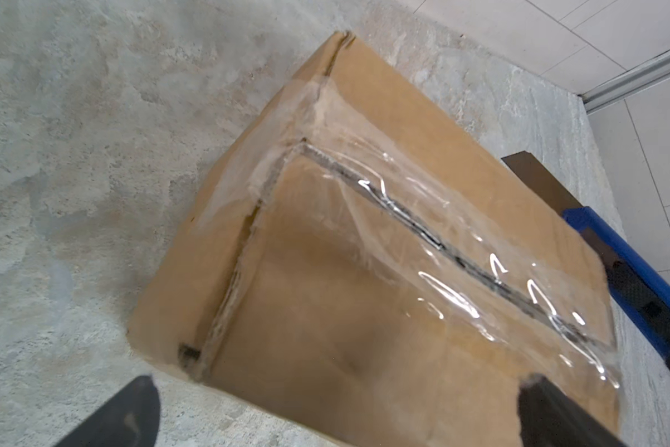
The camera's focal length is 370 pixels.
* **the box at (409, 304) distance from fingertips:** 3.9 centimetres
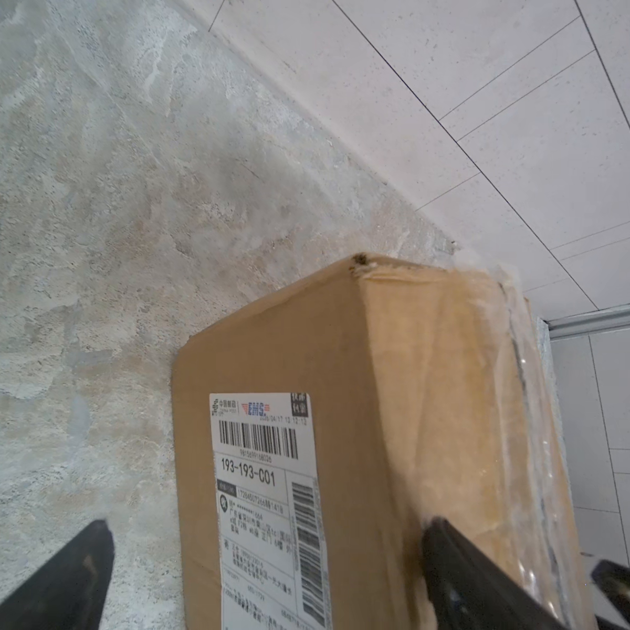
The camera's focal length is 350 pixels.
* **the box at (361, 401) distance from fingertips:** 4.4 centimetres
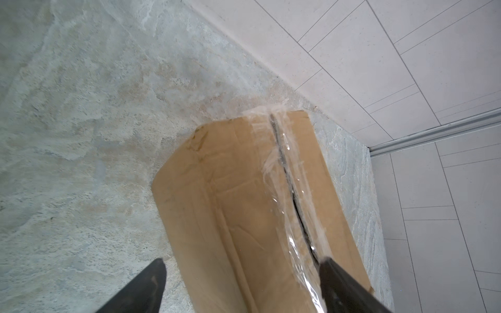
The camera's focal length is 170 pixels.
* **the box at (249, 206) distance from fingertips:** 3.1 centimetres
